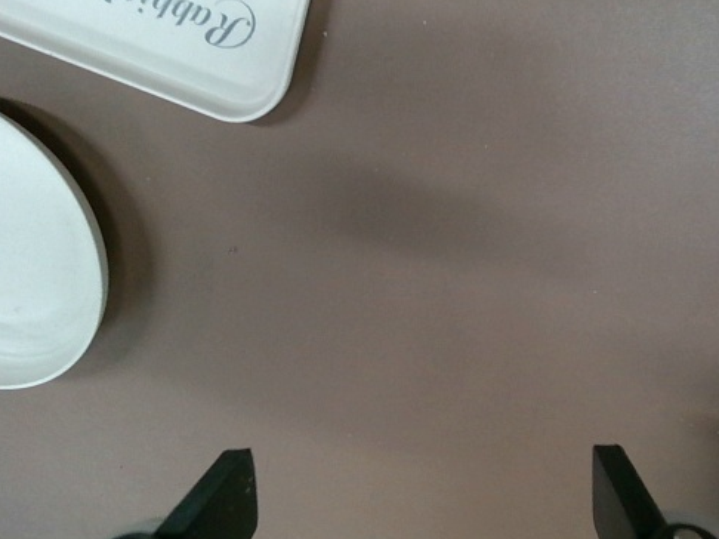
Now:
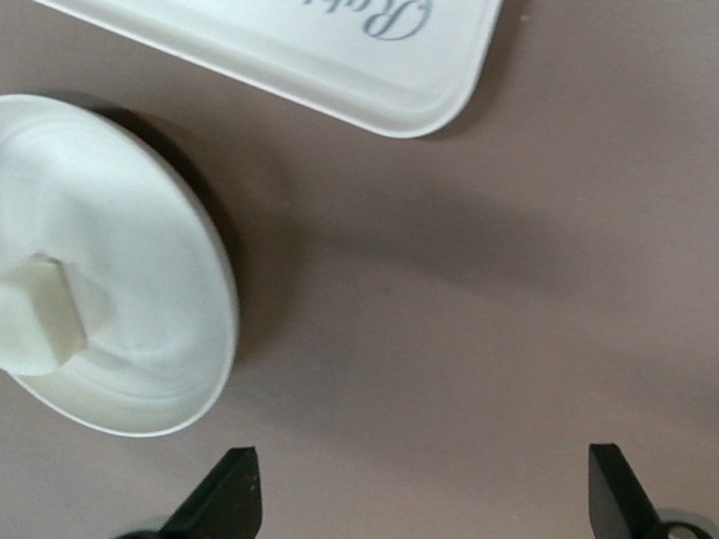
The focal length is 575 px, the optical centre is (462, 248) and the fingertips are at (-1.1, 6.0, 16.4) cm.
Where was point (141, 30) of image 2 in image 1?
[18, 33]
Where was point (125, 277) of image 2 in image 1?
[3, 247]
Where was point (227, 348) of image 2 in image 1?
[96, 307]
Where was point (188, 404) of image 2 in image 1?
[58, 359]
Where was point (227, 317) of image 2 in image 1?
[97, 279]
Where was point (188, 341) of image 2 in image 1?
[61, 302]
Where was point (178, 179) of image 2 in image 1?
[53, 160]
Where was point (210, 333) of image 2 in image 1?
[82, 294]
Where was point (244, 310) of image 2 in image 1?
[113, 272]
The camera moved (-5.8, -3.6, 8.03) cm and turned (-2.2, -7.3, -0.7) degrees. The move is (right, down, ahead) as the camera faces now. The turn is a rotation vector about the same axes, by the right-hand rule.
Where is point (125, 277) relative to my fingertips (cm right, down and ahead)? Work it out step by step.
In image 1: (3, 247)
Lens distortion: small
With the camera's turn undone = (3, 247) rotated by (2.2, 7.3, 0.7) degrees = (112, 221)
Shift in y = 221 - 277 = -56 px
Pixels from centre = 221 - 248 = -27 px
Depth = (focal length * move down - pixels from centre * move ahead) / shift = (575 * (-3.6) - (-27) * 8.03) / (-56) = (-2070 - (-216.81)) / (-56) = -1853.19 / (-56) = 33.1 cm
Right of the camera ~ -19.7 cm
Down from the camera ~ 1.7 cm
Offset = (right, down, depth) - fingertips = (-19.7, 1.7, 33.1) - (-1.1, 6.0, 16.4) = (-18.6, -4.3, 16.7) cm
Between the fingers? no
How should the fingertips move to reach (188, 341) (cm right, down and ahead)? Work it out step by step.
In image 1: (61, 302)
Lens distortion: small
With the camera's turn undone = (61, 302) rotated by (2.2, 7.3, 0.7) degrees = (162, 272)
Shift in y = 272 - 341 = -69 px
Pixels from centre = 272 - 248 = 24 px
Depth = (focal length * move down - pixels from centre * move ahead) / shift = (575 * (-3.6) - 24 * 8.03) / (-69) = (-2070 - 192.72) / (-69) = -2262.72 / (-69) = 32.8 cm
Right of the camera ~ -15.8 cm
Down from the camera ~ 5.4 cm
Offset = (right, down, depth) - fingertips = (-15.8, 5.4, 32.8) - (-1.1, 6.0, 16.4) = (-14.7, -0.6, 16.4) cm
Between the fingers? no
